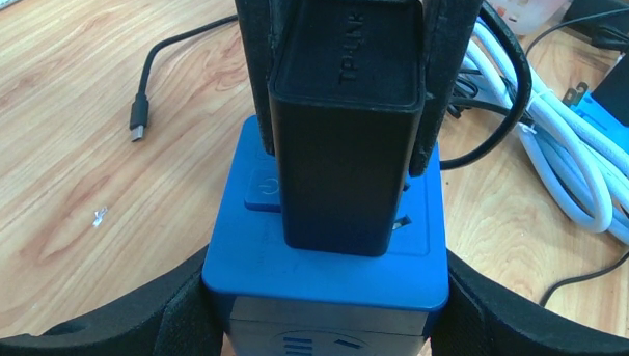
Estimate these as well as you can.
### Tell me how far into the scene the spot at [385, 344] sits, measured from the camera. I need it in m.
0.116 m.

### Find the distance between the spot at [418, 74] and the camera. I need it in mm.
Looks like 76 mm.

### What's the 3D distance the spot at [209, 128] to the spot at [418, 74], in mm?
Just about 184 mm.

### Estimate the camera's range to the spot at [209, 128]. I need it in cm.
The camera is 24.4 cm from the spot at [209, 128].

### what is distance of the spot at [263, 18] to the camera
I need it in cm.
7.8 cm from the camera.

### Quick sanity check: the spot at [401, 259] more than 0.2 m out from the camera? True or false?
False

